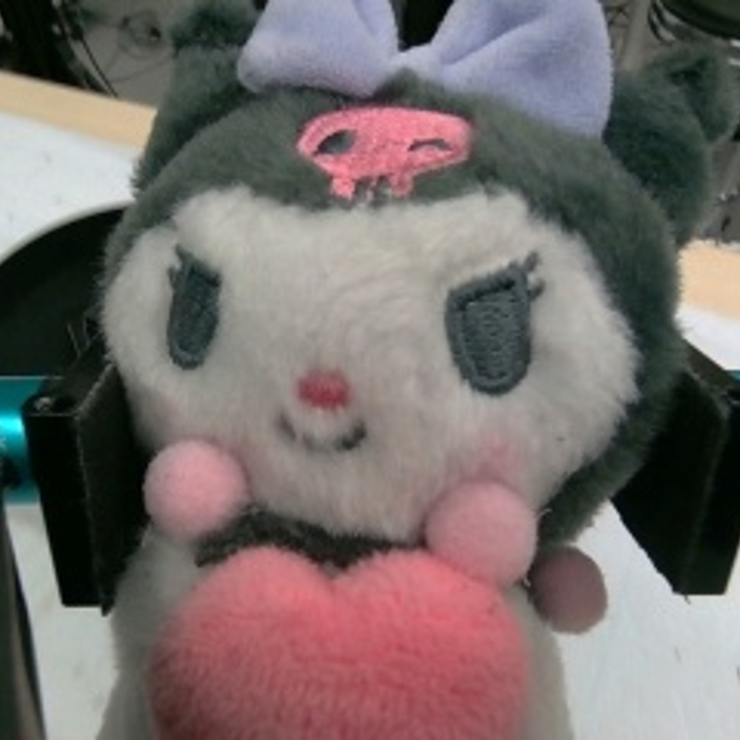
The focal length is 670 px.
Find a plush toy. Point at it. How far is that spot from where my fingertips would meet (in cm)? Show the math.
Where the fingertips would meet: at (369, 421), depth ≈ 11.2 cm
Plush toy: at (386, 285), depth ≈ 6.8 cm
Ahead = object depth − fingertip depth = 6.8 − 11.2 = -4.4 cm
Right of the fingertips ≈ -0.2 cm
Down from the fingertips ≈ -1.7 cm
Straight-line distance = √(ahead² + right² + down²) = √((-4.4)² + (-0.2)² + (-1.7)²) = 4.7 cm
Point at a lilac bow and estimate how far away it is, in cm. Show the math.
Position in the image: (519, 53)
Edge pixels: (238, 67), (608, 67)
Span in pixels = 608 − 238 = 370 px
Actual span ≈ 4.5 cm
Distance = focal length × actual span / span in pixels = 670 × 4.5 / 370 = 8.1 cm
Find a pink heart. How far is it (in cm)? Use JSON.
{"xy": [377, 652], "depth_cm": 5.7}
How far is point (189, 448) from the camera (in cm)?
7.4
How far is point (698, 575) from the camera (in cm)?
8.6
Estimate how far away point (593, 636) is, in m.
0.23
